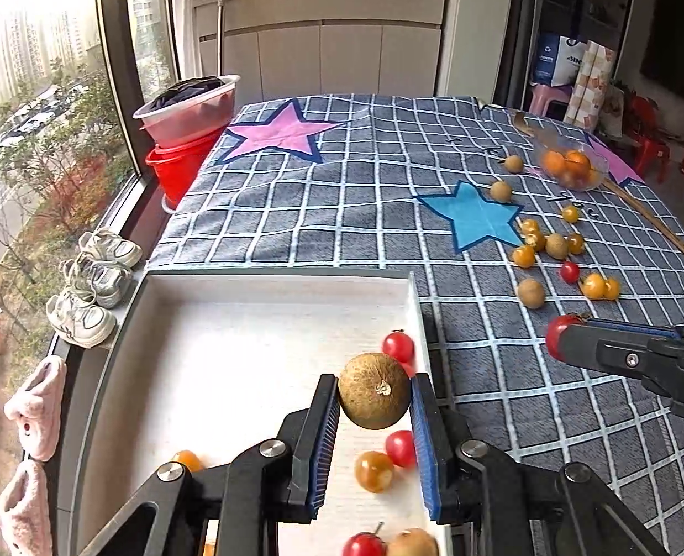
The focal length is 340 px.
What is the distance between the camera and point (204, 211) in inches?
13.62

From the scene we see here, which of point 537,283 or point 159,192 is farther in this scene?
point 159,192

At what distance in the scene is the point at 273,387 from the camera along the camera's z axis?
8.35 inches

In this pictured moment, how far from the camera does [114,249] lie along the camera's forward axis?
2.537 feet

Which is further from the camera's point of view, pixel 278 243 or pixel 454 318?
pixel 278 243

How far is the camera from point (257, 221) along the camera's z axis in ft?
1.11

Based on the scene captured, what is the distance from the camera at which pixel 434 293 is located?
26.7 cm

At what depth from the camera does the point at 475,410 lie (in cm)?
19.8

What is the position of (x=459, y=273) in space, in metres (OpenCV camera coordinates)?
(0.102, -0.005, 0.284)

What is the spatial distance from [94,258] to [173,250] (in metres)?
0.64

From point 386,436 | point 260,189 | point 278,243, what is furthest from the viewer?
point 260,189

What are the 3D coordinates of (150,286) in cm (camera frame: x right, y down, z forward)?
(-15.4, 0.4, 24.2)

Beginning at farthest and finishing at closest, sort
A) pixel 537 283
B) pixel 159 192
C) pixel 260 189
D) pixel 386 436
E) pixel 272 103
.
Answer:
pixel 159 192 > pixel 272 103 > pixel 260 189 > pixel 537 283 > pixel 386 436

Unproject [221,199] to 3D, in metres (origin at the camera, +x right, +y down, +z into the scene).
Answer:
(-0.139, -0.091, 0.368)

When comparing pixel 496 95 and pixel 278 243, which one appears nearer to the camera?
pixel 278 243

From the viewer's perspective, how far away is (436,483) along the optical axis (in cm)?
6.8

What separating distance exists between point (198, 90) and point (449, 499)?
1.19 m

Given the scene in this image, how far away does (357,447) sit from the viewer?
0.604 feet

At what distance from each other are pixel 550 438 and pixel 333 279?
7.50 inches

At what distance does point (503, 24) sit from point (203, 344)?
1741mm

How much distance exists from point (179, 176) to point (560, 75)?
1837mm

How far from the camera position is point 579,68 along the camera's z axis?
3.950 ft

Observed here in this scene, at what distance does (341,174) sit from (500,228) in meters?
0.19
